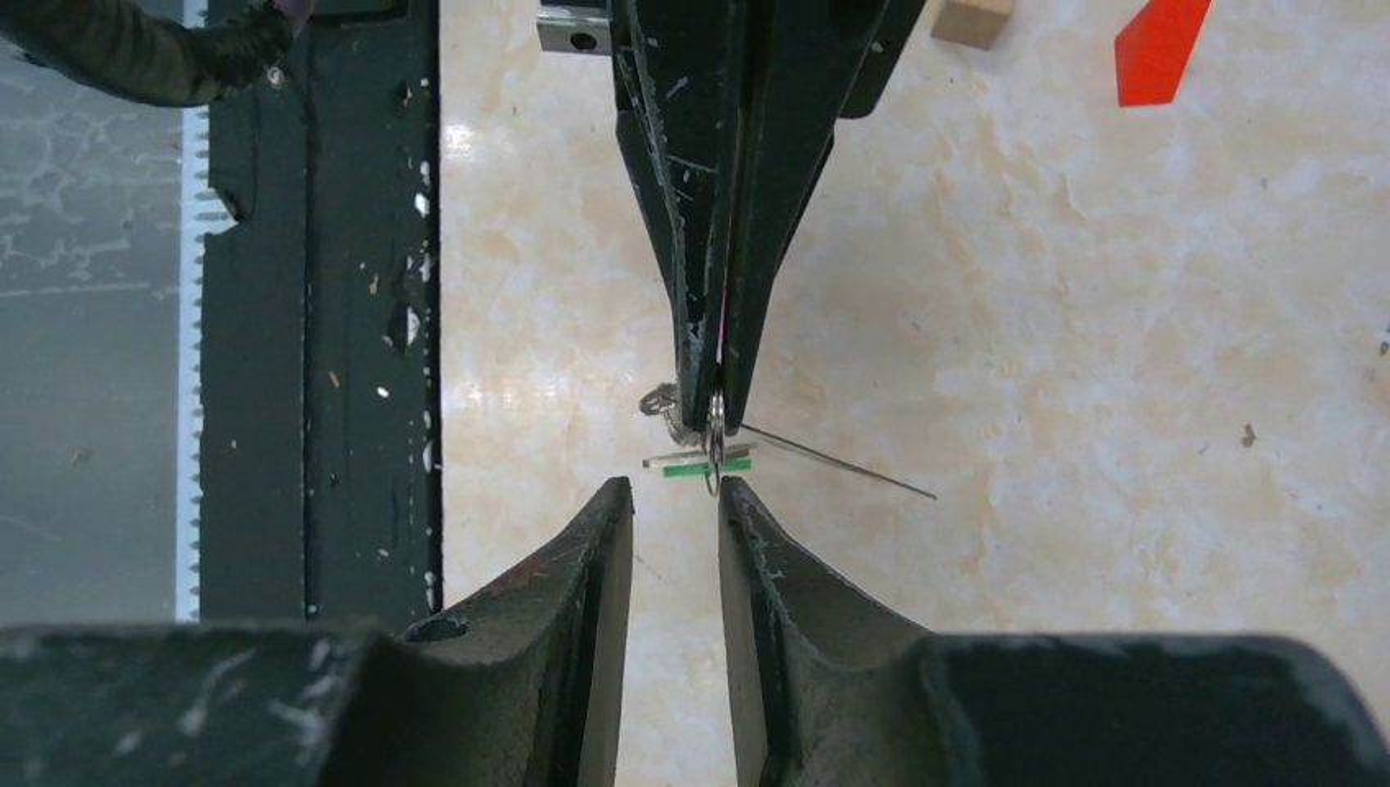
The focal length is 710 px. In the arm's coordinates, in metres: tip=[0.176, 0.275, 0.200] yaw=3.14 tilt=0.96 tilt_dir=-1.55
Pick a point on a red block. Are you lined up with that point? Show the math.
Red block: at (1156, 41)
Where the gripper would land if lowered vertically: (696, 478)
Offset right in the picture: about 0.209 m
Offset up in the picture: about 0.197 m
Picture right, in the arm's axes = (cos(yaw), sin(yaw)) = (cos(3.14), sin(3.14)) = (-1.000, 0.002)
Picture up, in the arm's axes = (-sin(yaw), cos(yaw)) = (-0.002, -1.000)
Move = offset right * picture right + offset up * picture up = 0.209 * (-1.000, 0.002) + 0.197 * (-0.002, -1.000) = (-0.209, -0.197) m
Goal = tip + move = (0.176, 0.275) + (-0.209, -0.197) = (-0.033, 0.078) m
Distance to move = sqrt((-0.209)^2 + (-0.197)^2) = 0.287 m
Lined up (within 0.02 m)? 0.287 >= 0.02, so no
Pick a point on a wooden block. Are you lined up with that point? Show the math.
Wooden block: at (977, 33)
Where the gripper would land if lowered vertically: (696, 478)
Offset right in the picture: about 0.134 m
Offset up in the picture: about 0.210 m
Picture right, in the arm's axes = (cos(yaw), sin(yaw)) = (cos(3.14), sin(3.14)) = (-1.000, 0.002)
Picture up, in the arm's axes = (-sin(yaw), cos(yaw)) = (-0.002, -1.000)
Move = offset right * picture right + offset up * picture up = 0.134 * (-1.000, 0.002) + 0.210 * (-0.002, -1.000) = (-0.134, -0.210) m
Goal = tip + move = (0.176, 0.275) + (-0.134, -0.210) = (0.042, 0.065) m
Distance to move = sqrt((-0.134)^2 + (-0.210)^2) = 0.249 m
Lined up (within 0.02 m)? 0.249 >= 0.02, so no
